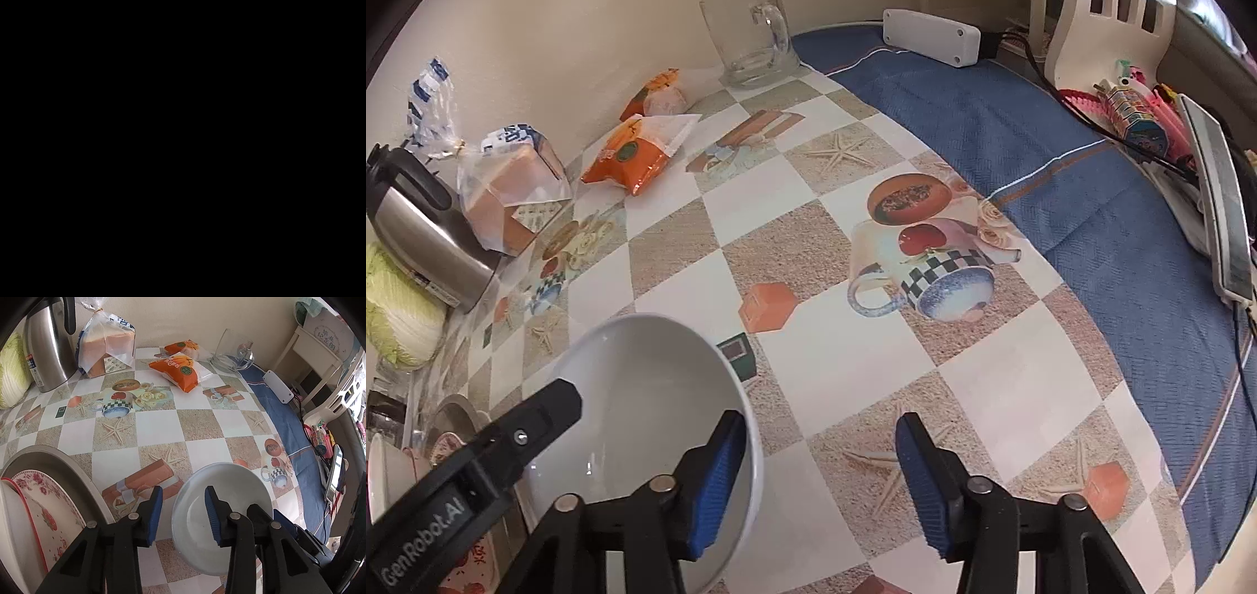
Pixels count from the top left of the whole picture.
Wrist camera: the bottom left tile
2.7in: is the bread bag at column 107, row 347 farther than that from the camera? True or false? True.
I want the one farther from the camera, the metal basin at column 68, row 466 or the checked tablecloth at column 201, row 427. The checked tablecloth.
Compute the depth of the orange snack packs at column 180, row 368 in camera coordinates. Approx. 8.5in.
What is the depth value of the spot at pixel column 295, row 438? Approx. 10.6in.
